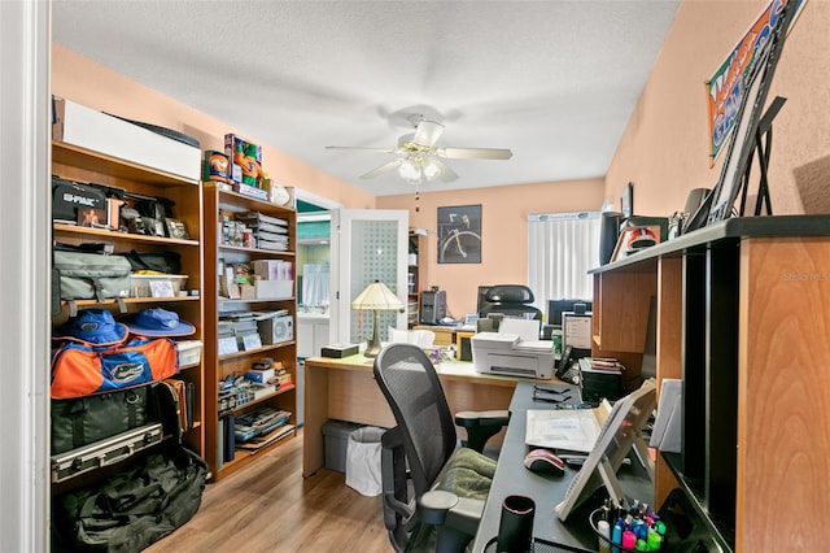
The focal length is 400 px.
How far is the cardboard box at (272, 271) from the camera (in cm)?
312.9
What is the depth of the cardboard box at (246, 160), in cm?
276.2
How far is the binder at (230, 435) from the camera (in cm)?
266.6
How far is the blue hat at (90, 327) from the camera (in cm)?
192.9
